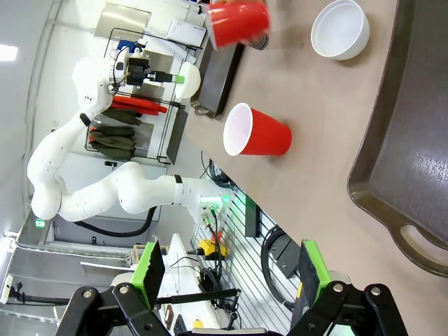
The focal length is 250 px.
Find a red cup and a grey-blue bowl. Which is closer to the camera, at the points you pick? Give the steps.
Red cup: at (257, 131), depth ≈ 42.4 cm
Grey-blue bowl: at (339, 29), depth ≈ 37.1 cm
Depths: 37.1 < 42.4
Closer: grey-blue bowl
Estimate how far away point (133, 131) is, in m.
3.684
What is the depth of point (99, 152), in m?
3.714
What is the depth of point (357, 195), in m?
0.313
